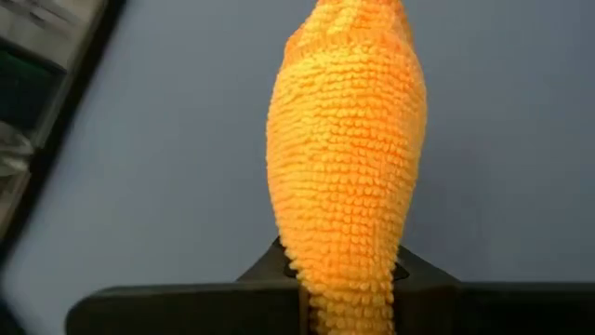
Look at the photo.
the rolled towel near (349,283) camera range ... 59mm
